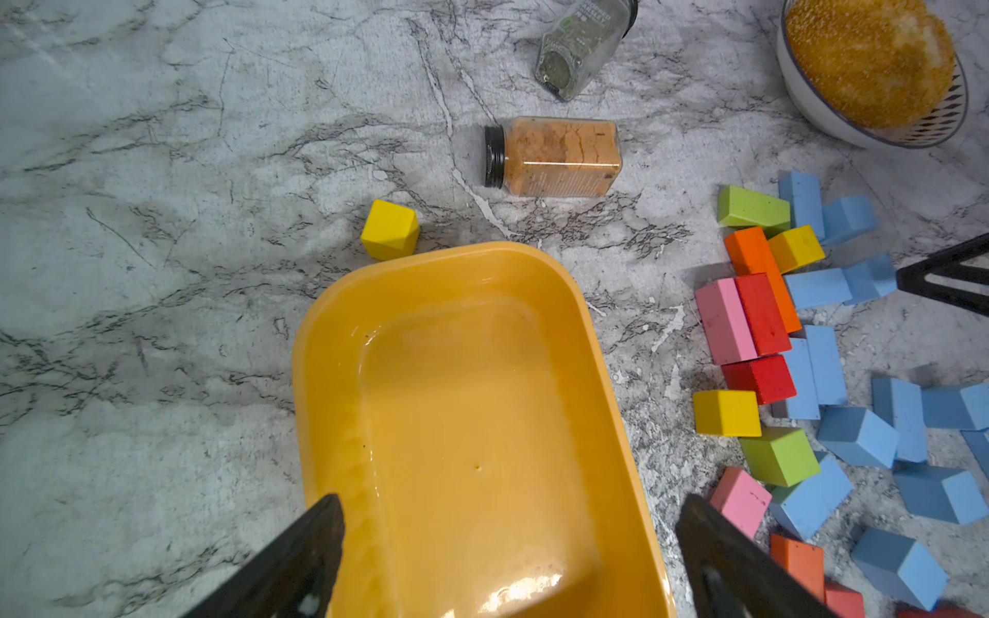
Cropping steadily from the left border, which object starts losing pixels first: the black lid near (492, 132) or the yellow wooden cube near (795, 247)?
Answer:
the black lid
Moving from the black lid to the yellow wooden cube near (795, 247), does the horizontal pixel coordinate increase?
Answer:
yes
